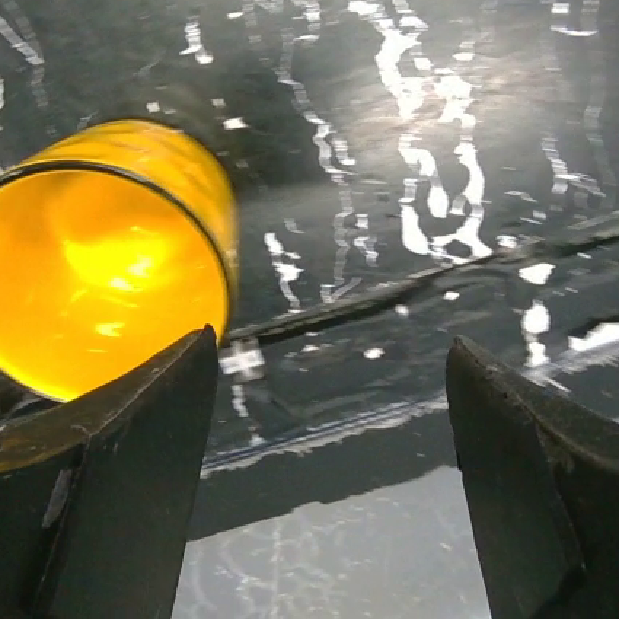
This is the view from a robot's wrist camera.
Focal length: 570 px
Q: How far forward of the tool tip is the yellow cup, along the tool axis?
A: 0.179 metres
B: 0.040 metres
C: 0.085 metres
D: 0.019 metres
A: C: 0.085 metres
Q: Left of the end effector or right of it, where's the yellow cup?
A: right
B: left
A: B: left
